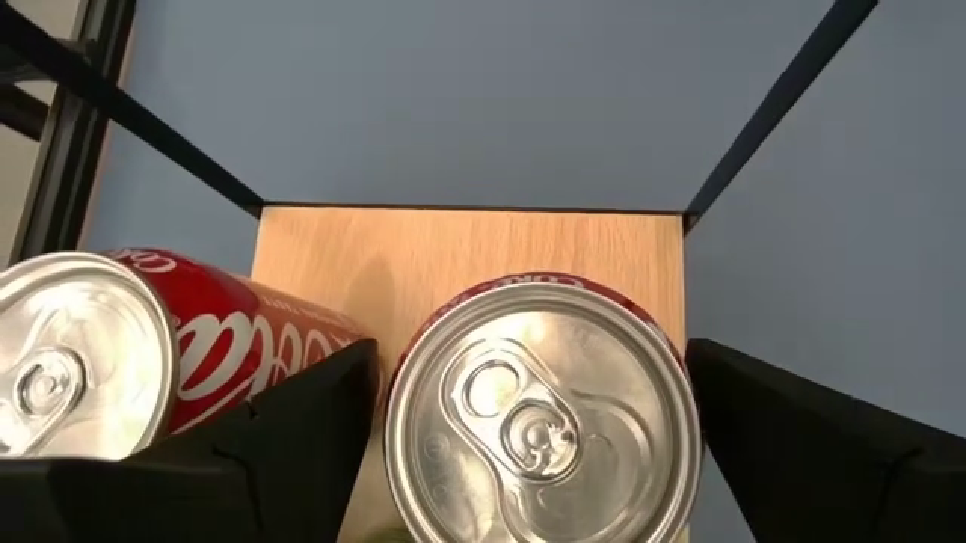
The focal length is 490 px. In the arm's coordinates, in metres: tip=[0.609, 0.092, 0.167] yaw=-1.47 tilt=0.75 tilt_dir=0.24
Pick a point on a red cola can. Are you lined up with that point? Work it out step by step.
Red cola can: at (544, 430)
Where the gripper would land if lowered straight down: (532, 361)
Gap right in the image ~ 0.002 m
Gap up in the image ~ -0.016 m
Image right, in the arm's axes = (cos(yaw), sin(yaw)) = (cos(-1.47), sin(-1.47)) = (0.101, -0.995)
Image up, in the arm's axes = (-sin(yaw), cos(yaw)) = (0.995, 0.101)
Move = gap right * image right + gap up * image up = 0.002 * (0.101, -0.995) + (-0.016) * (0.995, 0.101) = (-0.016, -0.004) m
New position = tip + move = (0.609, 0.092) + (-0.016, -0.004) = (0.593, 0.088) m
Distance to move = sqrt((-0.016)**2 + (-0.004)**2) = 0.016 m
Lined up (within 0.02 m)? 0.016 < 0.02, so yes
